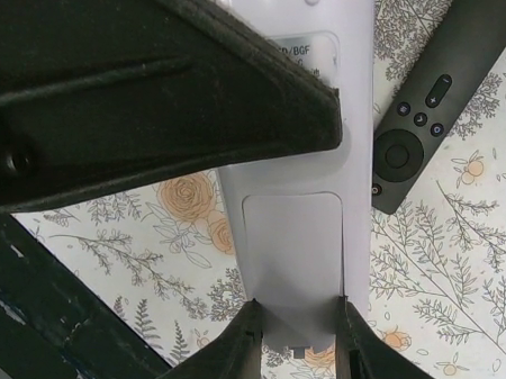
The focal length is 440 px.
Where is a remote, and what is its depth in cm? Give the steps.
Pixel: (490, 8)
Edges: (413, 66), (467, 101)
Apparent size = √((467 - 413)² + (101 - 66)²) = 64 px
Physical size ≈ 3.7 cm
Distance = focal length · physical size / apparent size = 440 · 3.7 / 64 = 25.4 cm
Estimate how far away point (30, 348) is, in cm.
36.5
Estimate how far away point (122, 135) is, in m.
0.10
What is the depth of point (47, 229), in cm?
32.7
